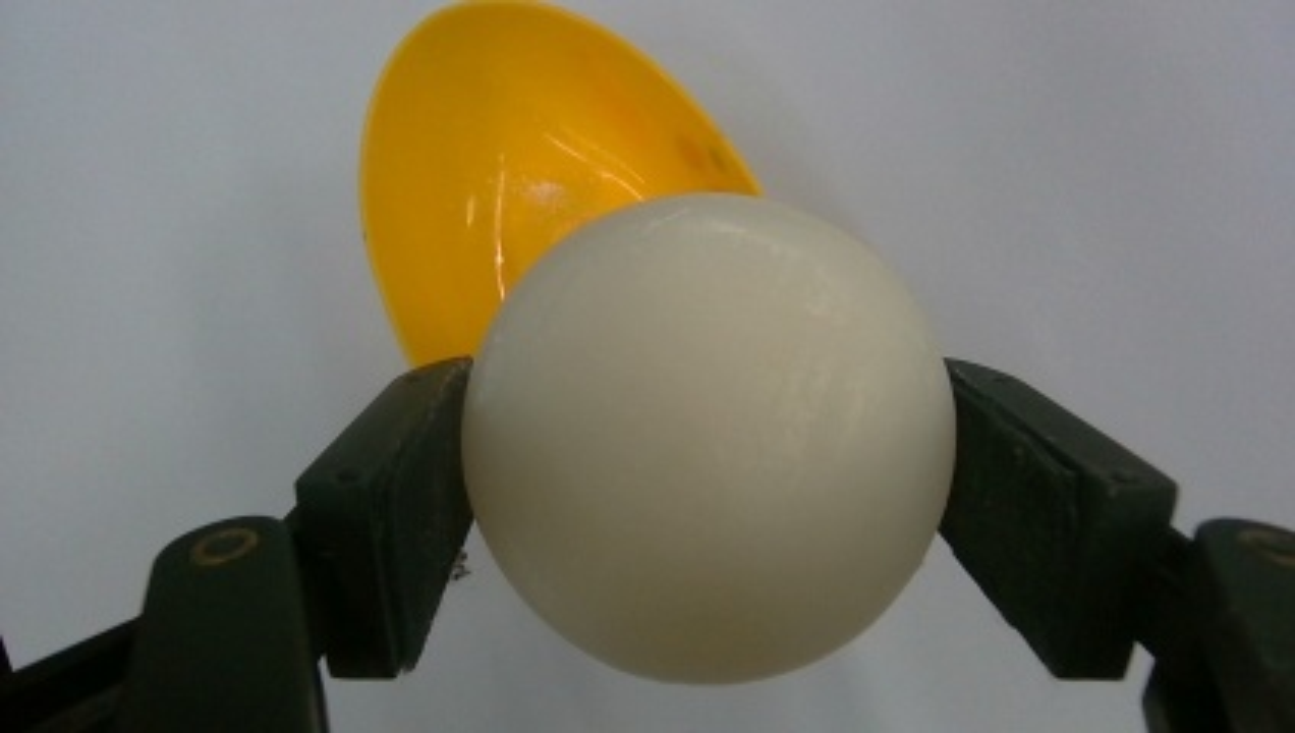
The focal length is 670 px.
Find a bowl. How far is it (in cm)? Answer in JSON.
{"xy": [505, 169], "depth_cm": 15.4}
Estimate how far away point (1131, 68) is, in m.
0.176
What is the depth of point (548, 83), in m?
0.150
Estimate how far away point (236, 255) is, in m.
0.193
